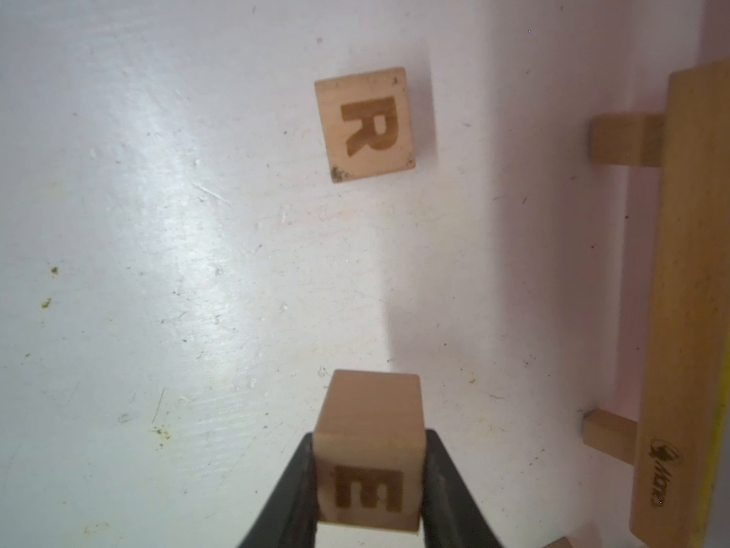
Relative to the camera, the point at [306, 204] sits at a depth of 0.135 meters.
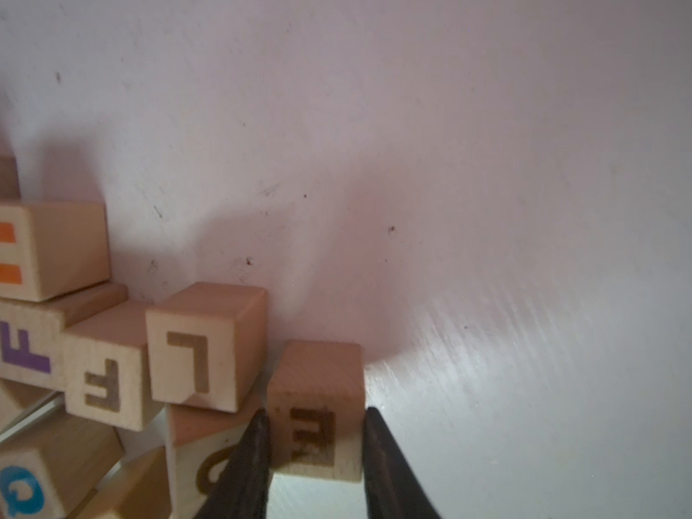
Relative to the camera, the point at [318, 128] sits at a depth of 0.100 meters.
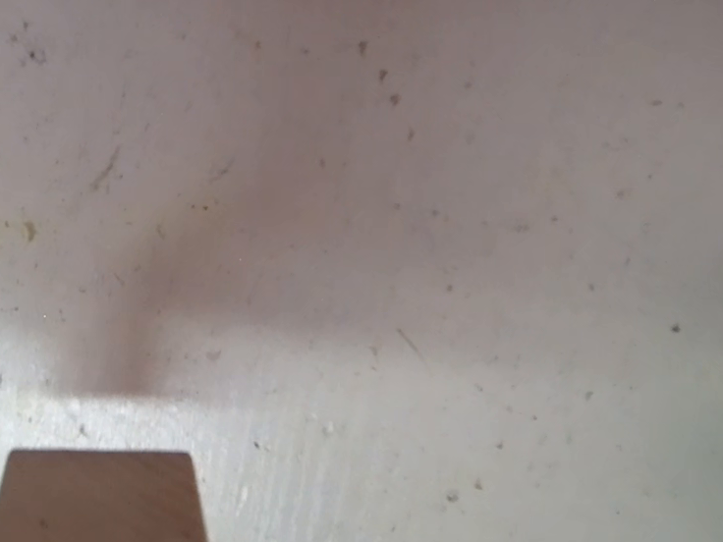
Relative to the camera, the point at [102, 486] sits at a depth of 0.098 meters.
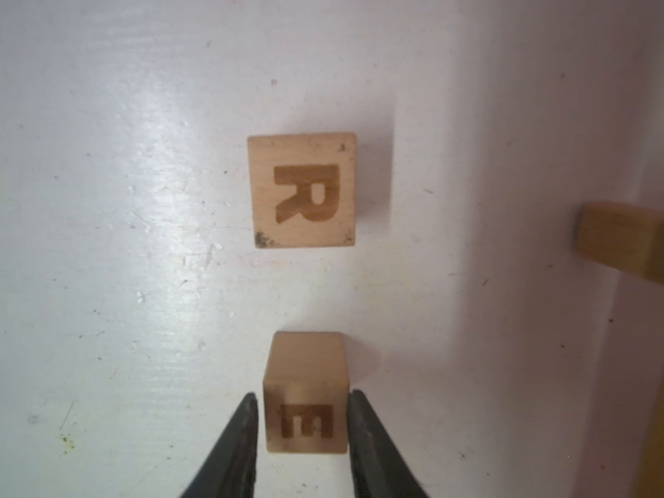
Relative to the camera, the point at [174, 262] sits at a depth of 0.111 meters.
